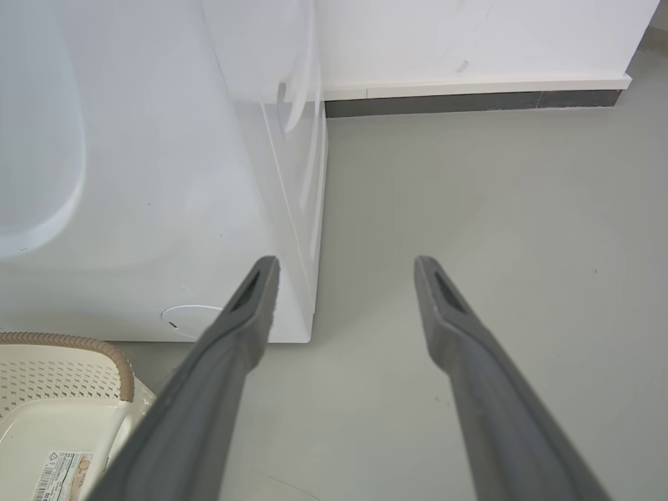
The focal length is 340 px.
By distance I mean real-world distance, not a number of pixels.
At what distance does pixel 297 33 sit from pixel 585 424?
0.593 m

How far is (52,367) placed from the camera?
0.399m

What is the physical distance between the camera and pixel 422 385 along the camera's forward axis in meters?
0.438

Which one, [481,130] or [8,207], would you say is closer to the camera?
[8,207]

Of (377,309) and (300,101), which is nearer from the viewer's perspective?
(300,101)

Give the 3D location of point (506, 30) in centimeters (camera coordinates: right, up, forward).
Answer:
(34.6, 44.2, 66.1)

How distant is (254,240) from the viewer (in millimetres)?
285

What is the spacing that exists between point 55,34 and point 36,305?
0.363 m

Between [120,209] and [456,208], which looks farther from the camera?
[456,208]

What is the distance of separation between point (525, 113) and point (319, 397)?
770 mm

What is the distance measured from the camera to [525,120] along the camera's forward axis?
0.758 metres

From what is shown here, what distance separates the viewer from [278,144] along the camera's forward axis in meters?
0.304

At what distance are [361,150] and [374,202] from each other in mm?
167

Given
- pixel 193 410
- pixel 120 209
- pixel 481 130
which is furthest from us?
pixel 481 130

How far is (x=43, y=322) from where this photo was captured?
440 millimetres

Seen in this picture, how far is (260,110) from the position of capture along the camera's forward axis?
25.3cm

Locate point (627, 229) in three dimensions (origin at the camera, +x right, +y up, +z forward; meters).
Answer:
(0.493, 0.035, 0.550)

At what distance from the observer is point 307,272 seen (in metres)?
0.442

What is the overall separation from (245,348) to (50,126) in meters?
0.246

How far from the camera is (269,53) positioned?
28.3 centimetres

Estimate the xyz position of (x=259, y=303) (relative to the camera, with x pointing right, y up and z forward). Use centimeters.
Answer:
(-2.0, -1.4, 9.0)

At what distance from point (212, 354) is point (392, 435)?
0.398m

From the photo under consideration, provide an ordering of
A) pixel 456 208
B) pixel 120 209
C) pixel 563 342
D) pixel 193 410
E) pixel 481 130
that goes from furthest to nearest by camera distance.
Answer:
pixel 481 130 → pixel 456 208 → pixel 563 342 → pixel 120 209 → pixel 193 410
